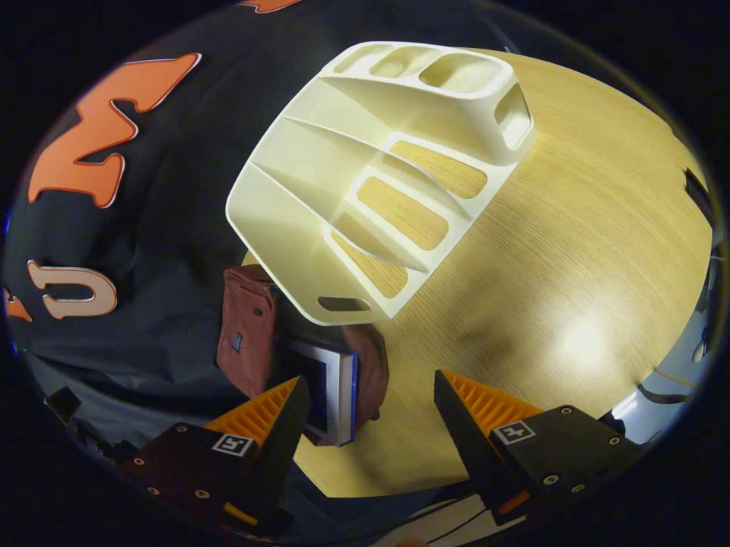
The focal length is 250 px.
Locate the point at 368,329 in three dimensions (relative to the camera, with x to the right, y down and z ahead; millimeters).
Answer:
(5, 81, 306)

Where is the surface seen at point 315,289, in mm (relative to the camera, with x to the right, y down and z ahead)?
(-56, 21, 275)

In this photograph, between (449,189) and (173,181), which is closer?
(449,189)

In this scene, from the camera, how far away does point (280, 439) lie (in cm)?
8.1

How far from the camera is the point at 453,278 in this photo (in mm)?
271

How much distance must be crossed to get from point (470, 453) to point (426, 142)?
1.265ft

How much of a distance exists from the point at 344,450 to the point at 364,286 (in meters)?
0.34

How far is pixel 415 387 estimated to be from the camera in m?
0.28

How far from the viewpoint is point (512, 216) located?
0.764 ft

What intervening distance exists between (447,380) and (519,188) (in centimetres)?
25.0

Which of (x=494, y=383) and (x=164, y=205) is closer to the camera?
(x=494, y=383)

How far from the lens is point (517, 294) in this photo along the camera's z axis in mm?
220

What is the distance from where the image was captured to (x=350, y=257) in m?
0.37

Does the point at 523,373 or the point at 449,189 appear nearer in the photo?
the point at 523,373

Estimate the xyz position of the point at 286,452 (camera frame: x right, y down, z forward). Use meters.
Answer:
(-0.037, 0.097, 0.082)

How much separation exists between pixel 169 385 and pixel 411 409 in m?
0.92

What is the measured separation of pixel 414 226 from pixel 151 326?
2.615 ft

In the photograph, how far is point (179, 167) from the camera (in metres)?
0.33

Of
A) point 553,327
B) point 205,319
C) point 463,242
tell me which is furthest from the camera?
point 205,319

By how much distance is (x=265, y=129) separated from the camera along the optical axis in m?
0.40

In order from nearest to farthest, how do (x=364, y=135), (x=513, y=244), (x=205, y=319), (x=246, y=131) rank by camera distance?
1. (x=513, y=244)
2. (x=364, y=135)
3. (x=246, y=131)
4. (x=205, y=319)

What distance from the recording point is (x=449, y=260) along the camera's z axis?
0.28 meters

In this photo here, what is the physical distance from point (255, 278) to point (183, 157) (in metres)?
0.32
